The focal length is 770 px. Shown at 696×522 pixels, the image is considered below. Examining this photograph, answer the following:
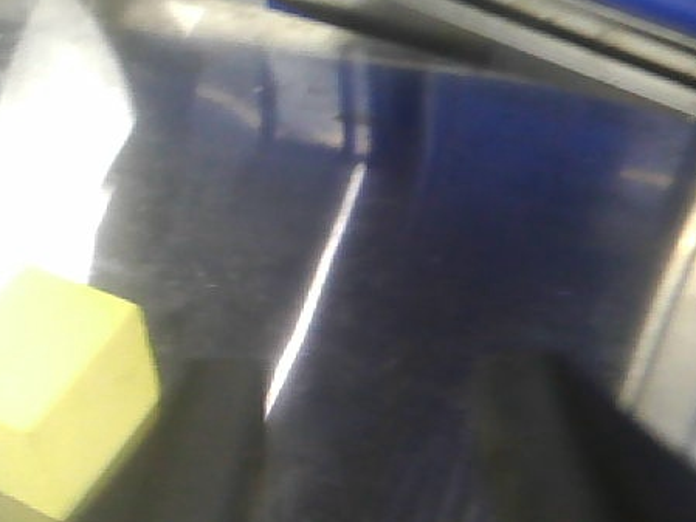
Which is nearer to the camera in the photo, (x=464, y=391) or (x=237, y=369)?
(x=237, y=369)

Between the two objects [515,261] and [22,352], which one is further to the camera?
[515,261]

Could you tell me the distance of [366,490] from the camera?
311 millimetres

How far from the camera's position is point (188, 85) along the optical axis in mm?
505

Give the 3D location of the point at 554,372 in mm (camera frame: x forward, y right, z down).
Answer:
(103, 27, 15)

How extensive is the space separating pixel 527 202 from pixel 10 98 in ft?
1.057

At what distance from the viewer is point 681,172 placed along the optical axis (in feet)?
1.569

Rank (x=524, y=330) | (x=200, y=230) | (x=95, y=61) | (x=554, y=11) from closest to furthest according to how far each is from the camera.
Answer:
(x=524, y=330) < (x=200, y=230) < (x=95, y=61) < (x=554, y=11)

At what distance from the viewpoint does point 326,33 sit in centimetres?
57.5

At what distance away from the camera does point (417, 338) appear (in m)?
0.368

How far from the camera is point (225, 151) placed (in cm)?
45.8

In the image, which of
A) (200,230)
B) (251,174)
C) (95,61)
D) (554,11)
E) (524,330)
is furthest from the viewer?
(554,11)

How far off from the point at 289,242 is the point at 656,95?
1.012ft

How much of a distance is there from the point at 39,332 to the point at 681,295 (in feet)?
1.006

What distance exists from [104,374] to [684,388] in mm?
253

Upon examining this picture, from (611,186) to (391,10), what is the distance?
22.9 centimetres

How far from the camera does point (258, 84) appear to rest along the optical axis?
515 mm

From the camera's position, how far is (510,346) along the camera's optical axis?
1.208ft

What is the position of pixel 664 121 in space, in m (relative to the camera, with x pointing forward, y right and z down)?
(0.522, 0.219, -0.096)

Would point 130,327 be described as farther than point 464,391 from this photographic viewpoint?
No

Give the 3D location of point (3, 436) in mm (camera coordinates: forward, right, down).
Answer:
(262, -112, 57)

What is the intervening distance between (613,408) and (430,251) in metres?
0.316

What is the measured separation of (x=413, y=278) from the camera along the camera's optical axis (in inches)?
15.56
